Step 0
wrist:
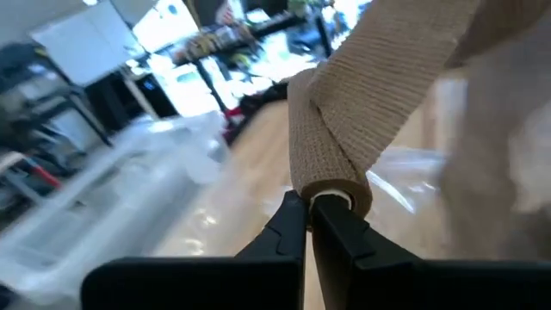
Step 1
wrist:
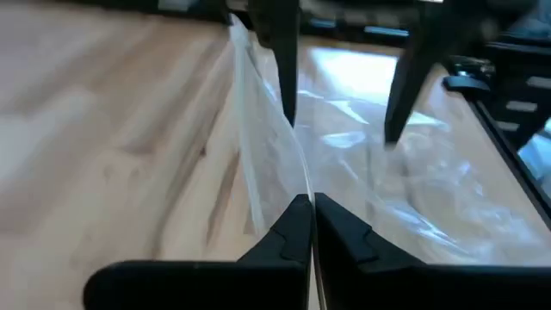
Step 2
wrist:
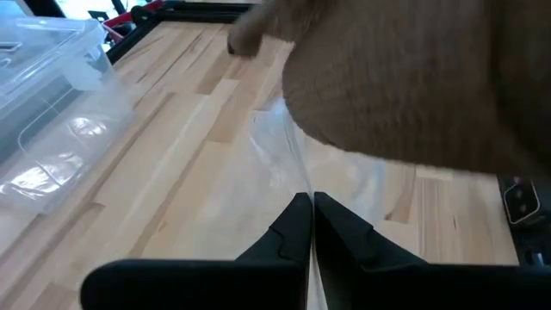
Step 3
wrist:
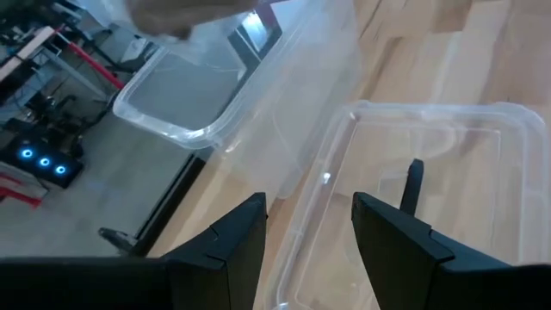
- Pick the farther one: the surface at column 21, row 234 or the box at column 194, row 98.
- the surface at column 21, row 234
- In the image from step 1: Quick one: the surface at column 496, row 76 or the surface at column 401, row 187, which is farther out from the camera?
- the surface at column 496, row 76
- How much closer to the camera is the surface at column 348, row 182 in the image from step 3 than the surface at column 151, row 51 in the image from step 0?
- 158.0 in
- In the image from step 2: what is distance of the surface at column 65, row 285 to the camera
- around 12.2 in
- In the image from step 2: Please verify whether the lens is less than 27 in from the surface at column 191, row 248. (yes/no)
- yes
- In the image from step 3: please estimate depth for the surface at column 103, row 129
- around 100.8 in
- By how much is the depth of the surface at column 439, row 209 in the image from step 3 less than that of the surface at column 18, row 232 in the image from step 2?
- 4.5 in
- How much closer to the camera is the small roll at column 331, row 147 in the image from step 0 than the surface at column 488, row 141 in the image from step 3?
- 5.7 in
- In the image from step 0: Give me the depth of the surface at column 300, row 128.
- around 4.9 in
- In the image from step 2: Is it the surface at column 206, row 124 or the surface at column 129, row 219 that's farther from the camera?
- the surface at column 206, row 124
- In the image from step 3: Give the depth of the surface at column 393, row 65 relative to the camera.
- around 14.1 in
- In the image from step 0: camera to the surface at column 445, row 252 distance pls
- around 10.3 in
